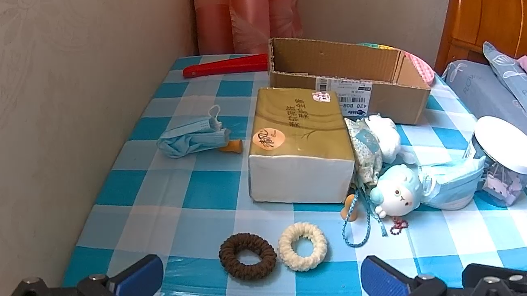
Question: To shift the view from the blue sheep toy toward the crumpled blue mask at pixel column 193, row 135, should the camera pan right or left?
Answer: left

Question: If the arm picks up the blue face mask at pixel column 451, row 181 and sets it down on the gold tissue pack, is its sideways motion in the image leftward?
Answer: yes

Question: If a tool must reach the brown scrunchie at pixel column 248, row 255 from the side not facing the white plush, is that left or right, from the camera's view?
Answer: left

Question: If the camera rolled a full turn around its lens axis, which side of the image would the blue sheep toy be on, right or left?
Answer: right

Question: If the white lid were pushed directly away from the white plush, would it move to the left or right in the image?
Answer: right

Question: In image coordinates where x increases rightward, what sign, negative or positive, does the horizontal displacement from the crumpled blue mask at pixel column 193, row 135 to the gold tissue pack have?
Answer: positive

